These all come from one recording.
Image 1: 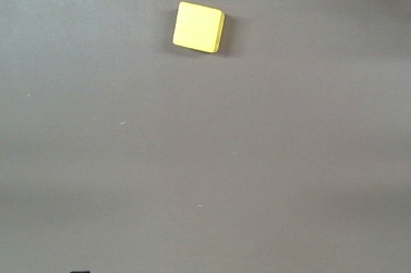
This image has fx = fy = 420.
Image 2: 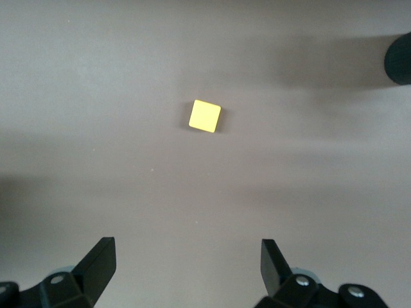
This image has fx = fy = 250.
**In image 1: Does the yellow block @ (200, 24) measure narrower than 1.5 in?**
No

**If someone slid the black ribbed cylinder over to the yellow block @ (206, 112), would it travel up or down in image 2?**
down

